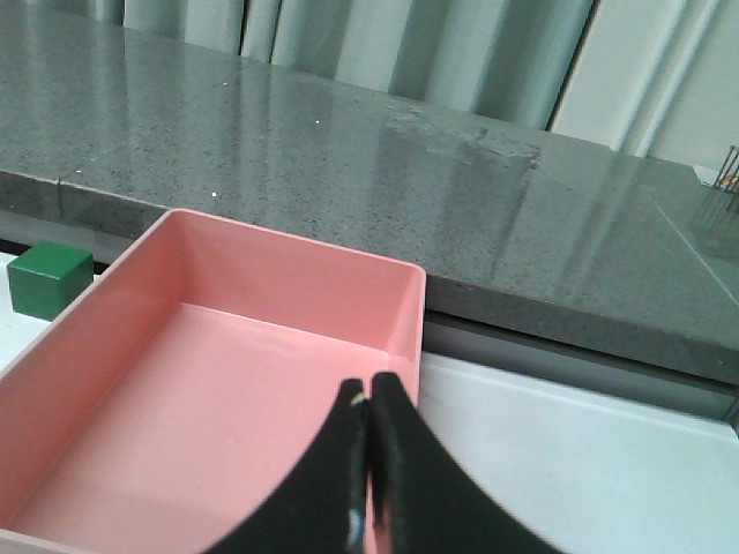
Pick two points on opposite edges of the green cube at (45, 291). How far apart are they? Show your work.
Real size ≈ 6.7 cm
Edge pixels: (39, 317), (56, 244)
Size in pixels = √((56 − 39)² + (317 − 244)²) = 75 px
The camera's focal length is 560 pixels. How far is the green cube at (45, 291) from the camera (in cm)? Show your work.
Depth = focal length × real size / size in pixels = 560 × 6.7 / 75 = 50.0 cm
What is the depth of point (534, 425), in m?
0.53
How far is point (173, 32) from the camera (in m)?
1.11
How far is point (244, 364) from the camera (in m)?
0.51
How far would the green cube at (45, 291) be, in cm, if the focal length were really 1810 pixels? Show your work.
Depth = focal length × real size / size in pixels = 1810 × 6.7 / 75 = 161.7 cm
